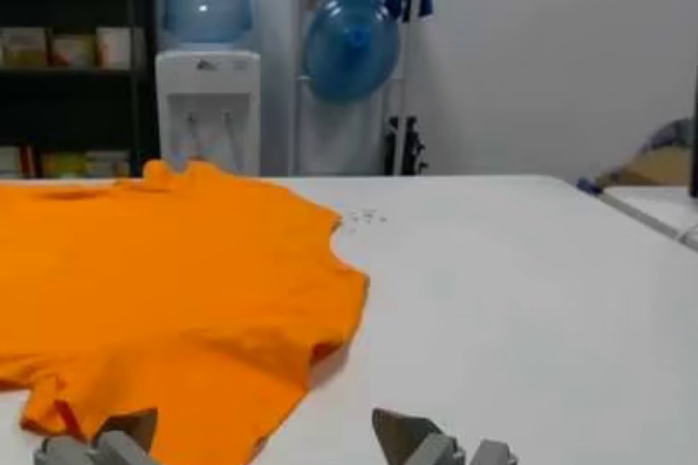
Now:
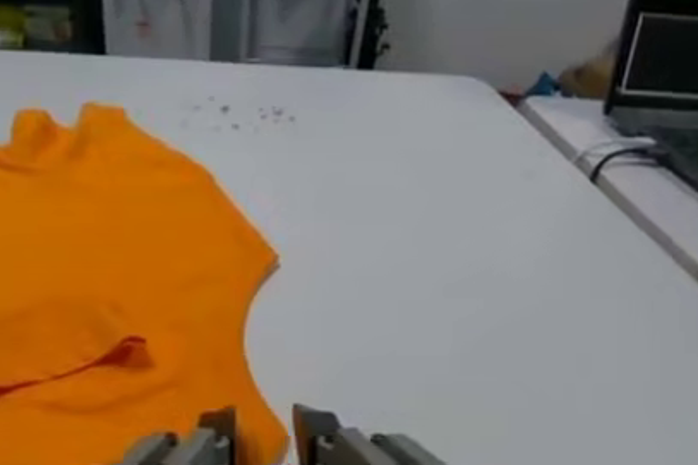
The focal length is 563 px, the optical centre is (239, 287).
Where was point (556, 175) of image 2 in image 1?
[666, 253]
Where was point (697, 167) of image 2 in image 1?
out of view
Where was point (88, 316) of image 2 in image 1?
[248, 402]
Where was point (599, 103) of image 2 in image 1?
[681, 188]
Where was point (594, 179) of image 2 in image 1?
out of view
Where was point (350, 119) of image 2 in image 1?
[440, 216]
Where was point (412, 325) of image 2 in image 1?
[581, 398]
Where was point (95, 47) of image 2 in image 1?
hidden
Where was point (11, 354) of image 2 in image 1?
[181, 442]
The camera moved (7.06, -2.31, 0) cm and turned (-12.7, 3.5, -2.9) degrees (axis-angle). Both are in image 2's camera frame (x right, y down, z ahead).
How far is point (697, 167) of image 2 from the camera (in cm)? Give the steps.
Same point in image 1: out of view, so can't triangulate
Depth by eye ~ 51.3 cm
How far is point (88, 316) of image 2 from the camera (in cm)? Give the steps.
Same point in image 1: (248, 402)
Lens distortion: small
Without the rotation = (248, 402) rotated by (12.7, -3.5, 2.9) degrees = (211, 275)
Disparity in x = 211 - 88 = 123 px
Pixels from centre = 211 - 239 = -28 px
Depth = (focal length * move right - pixels from centre * move ahead) / disparity = (563 * 7.06 - (-28) * 0) / 123 = (3974.78 - 0) / 123 = 3974.78 / 123 = 32.3 cm
